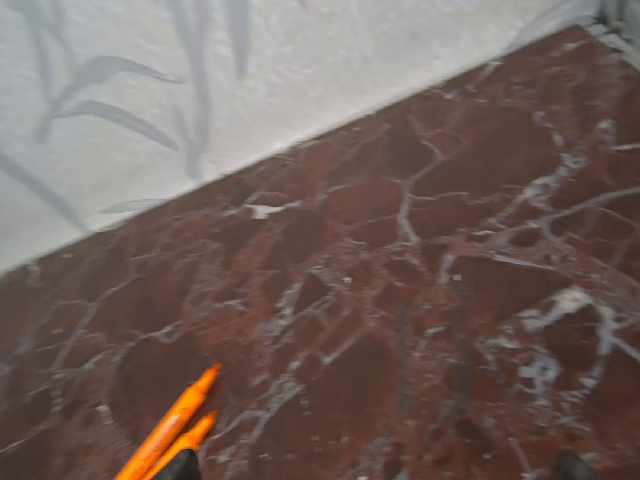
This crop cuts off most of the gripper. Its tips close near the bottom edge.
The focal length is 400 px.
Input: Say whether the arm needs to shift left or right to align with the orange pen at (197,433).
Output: From what I can see, left.
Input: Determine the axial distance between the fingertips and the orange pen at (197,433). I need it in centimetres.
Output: Approx. 16.2 centimetres.
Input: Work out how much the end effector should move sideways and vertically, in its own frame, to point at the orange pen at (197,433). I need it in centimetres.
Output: You'd move 13.6 centimetres to the left and 18.7 centimetres down.
